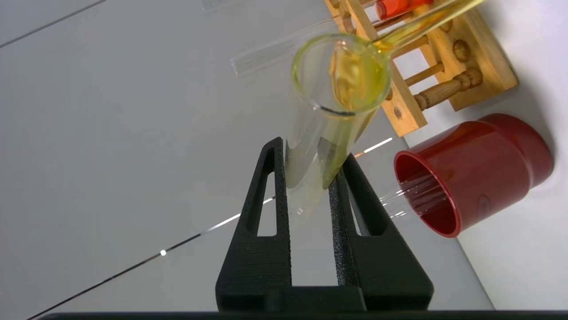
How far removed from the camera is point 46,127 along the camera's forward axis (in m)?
0.443

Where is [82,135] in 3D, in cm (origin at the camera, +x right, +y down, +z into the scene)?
(-30.9, -3.4, 44.2)

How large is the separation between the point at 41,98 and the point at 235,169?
327mm

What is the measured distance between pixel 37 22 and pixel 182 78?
0.250 m

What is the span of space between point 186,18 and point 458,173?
0.435 m

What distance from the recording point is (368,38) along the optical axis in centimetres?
21.6

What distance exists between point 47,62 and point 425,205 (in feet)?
1.874

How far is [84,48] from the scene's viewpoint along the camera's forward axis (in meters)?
0.449

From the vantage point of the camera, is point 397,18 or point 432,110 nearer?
point 397,18

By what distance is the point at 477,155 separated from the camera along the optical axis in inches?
8.45

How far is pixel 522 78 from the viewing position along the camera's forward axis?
0.690 ft

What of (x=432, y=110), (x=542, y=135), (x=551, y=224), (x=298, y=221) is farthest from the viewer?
(x=298, y=221)

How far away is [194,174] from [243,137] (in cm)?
9.4

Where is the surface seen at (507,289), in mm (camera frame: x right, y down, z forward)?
(287, 167, 359)

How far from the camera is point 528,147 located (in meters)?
0.214

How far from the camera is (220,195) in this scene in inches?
16.99

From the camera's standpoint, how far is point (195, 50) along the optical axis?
44.6 centimetres

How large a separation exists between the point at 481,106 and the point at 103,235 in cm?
51.6

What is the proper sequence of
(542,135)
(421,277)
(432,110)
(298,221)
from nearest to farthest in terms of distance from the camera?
1. (421,277)
2. (542,135)
3. (432,110)
4. (298,221)

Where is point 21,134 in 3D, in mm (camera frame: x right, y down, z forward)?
(-405, -37, 443)

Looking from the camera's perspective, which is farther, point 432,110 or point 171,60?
point 171,60

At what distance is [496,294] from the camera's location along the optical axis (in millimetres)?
388
